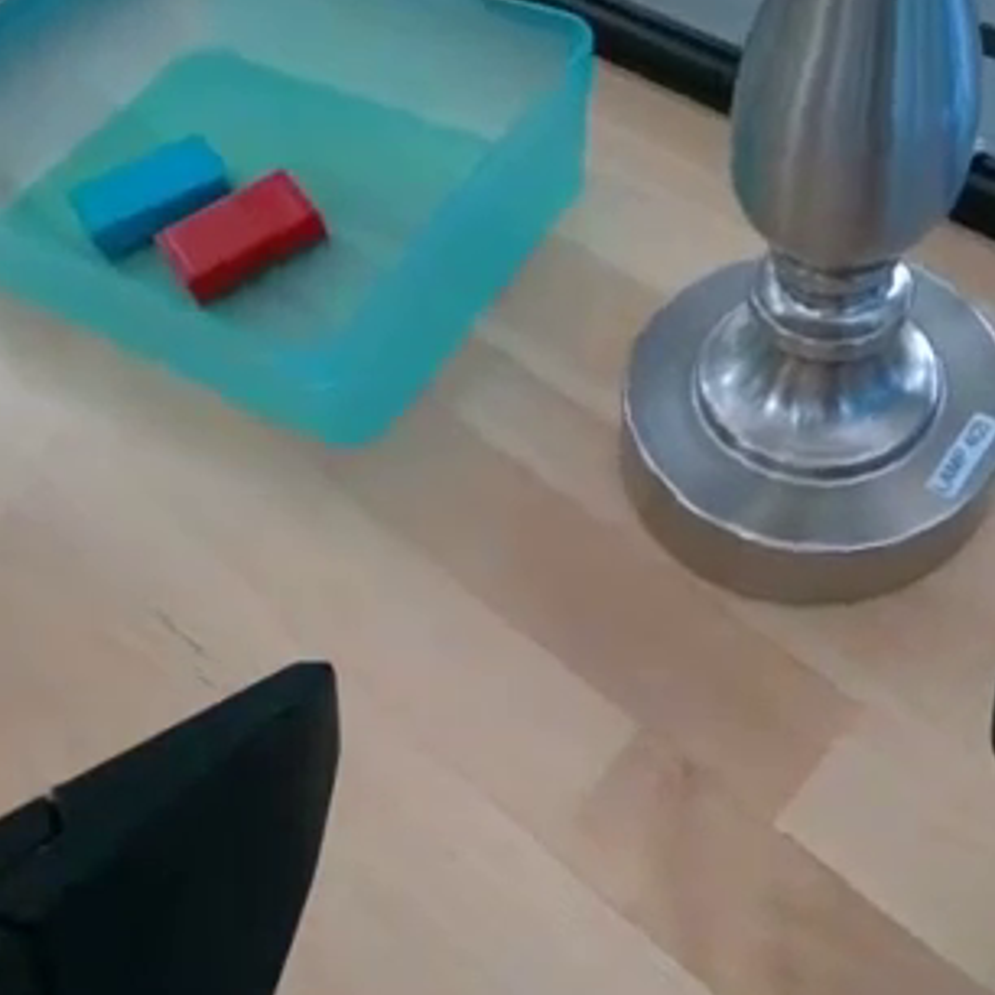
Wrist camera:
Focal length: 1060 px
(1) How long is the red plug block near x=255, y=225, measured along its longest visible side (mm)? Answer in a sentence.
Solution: The estimated length of the red plug block near x=255, y=225 is 62 millimeters.
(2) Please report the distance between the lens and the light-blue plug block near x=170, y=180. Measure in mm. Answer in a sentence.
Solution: The range from the camera to the light-blue plug block near x=170, y=180 is 452 millimeters.
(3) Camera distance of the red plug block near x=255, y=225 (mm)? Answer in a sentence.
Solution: The picture puts the red plug block near x=255, y=225 at a depth of 432 millimeters.
